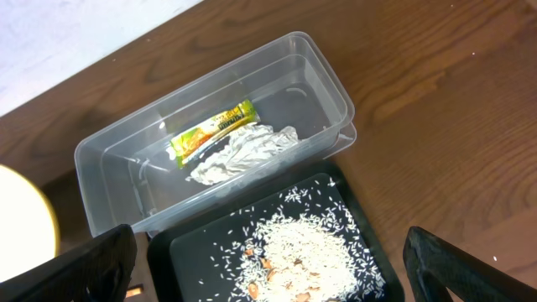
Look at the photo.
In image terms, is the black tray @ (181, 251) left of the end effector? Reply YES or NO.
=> YES
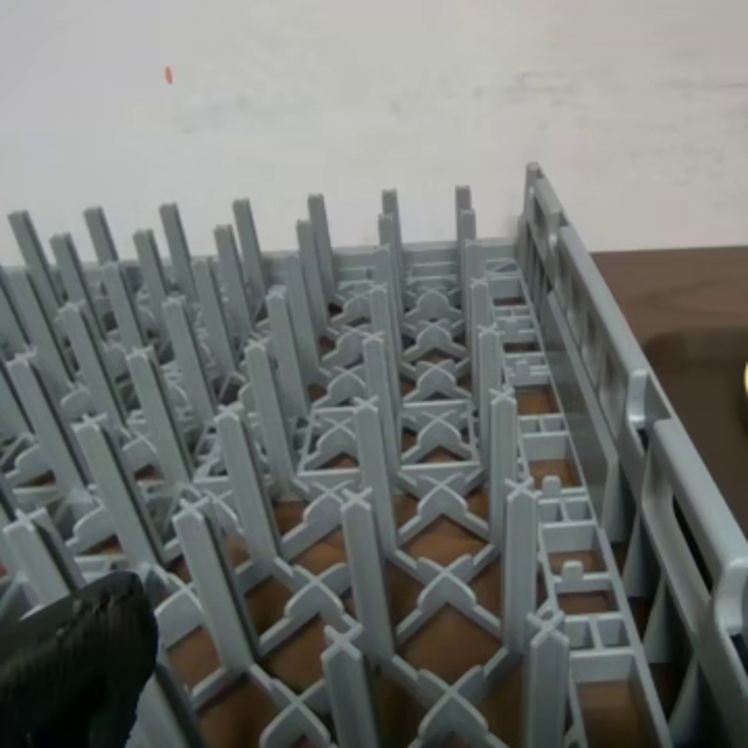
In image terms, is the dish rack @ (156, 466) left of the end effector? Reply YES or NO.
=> YES
